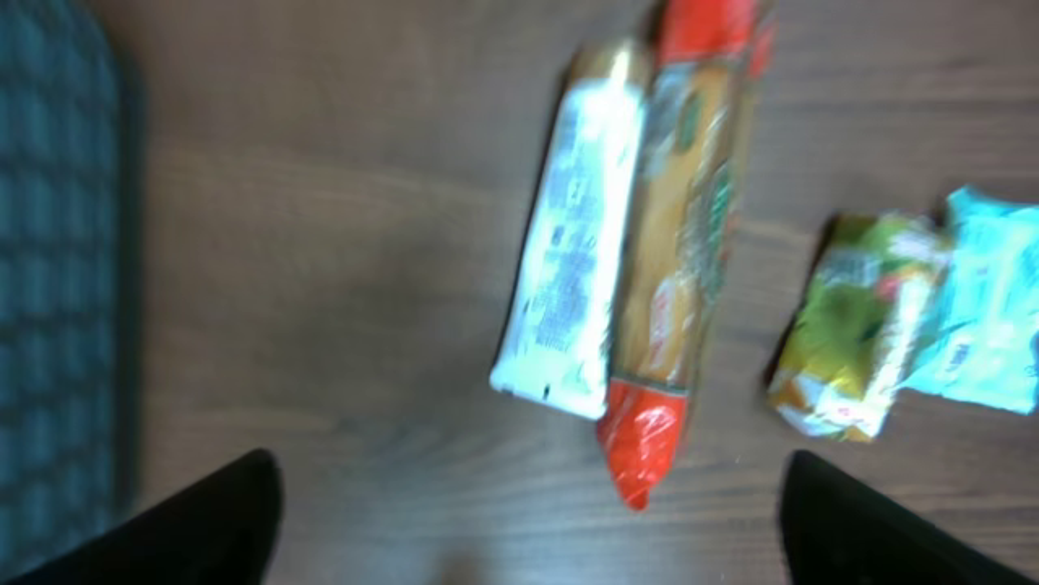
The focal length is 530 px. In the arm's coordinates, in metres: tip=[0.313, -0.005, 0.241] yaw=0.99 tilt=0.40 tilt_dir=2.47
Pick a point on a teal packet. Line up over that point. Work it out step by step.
Teal packet: at (976, 364)
Where the gripper would land: (506, 325)
Error right in the picture ≈ 0.297 m
Error up in the picture ≈ -0.023 m
Picture right, in the arm's axes = (cos(yaw), sin(yaw)) = (cos(0.99), sin(0.99)) = (0.549, 0.836)
Picture up, in the arm's axes = (-sin(yaw), cos(yaw)) = (-0.836, 0.549)
Move = error right * picture right + error up * picture up = 0.297 * (0.549, 0.836) + (-0.023) * (-0.836, 0.549) = (0.182, 0.236) m
Goal = tip + move = (0.313, -0.005) + (0.182, 0.236) = (0.495, 0.231) m
Length of the move = sqrt(0.182^2 + 0.236^2) = 0.298 m
Lined up before the move (within 0.02 m)? 0.298 >= 0.02, so no
